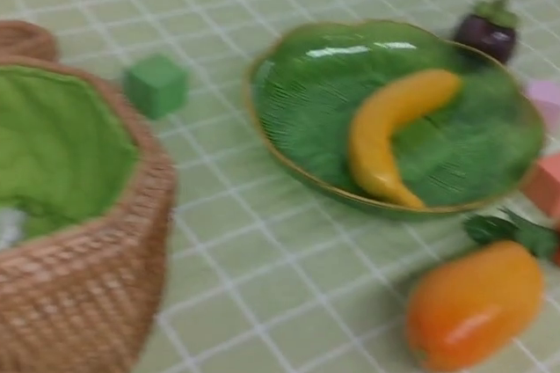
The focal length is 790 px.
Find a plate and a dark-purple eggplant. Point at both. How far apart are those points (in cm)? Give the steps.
Plate: pixel (468, 150), depth ≈ 65.4 cm
Dark-purple eggplant: pixel (487, 27), depth ≈ 69.9 cm
Difference in the image plane ≈ 11.2 cm
Depth difference = 69.9 − 65.4 = 4.5 cm
Distance = √(difference in the image plane² + depth difference²) = √(11.2² + 4.5²) = 12.1 cm
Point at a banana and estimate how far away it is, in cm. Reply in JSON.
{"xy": [405, 100], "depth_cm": 64.1}
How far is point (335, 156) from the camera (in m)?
0.636
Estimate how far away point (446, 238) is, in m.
0.608
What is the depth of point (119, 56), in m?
0.701
